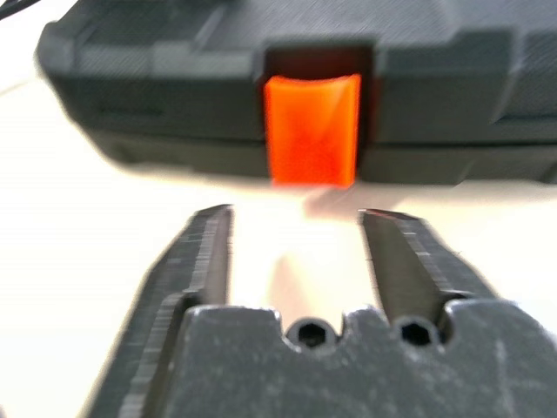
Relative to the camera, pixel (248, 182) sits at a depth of 6.5 inches.
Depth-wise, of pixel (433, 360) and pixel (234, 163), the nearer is pixel (433, 360).
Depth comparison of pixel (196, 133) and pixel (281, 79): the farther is pixel (196, 133).
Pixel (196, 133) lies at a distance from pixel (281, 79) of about 1.6 inches.
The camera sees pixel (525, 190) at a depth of 5.8 inches.
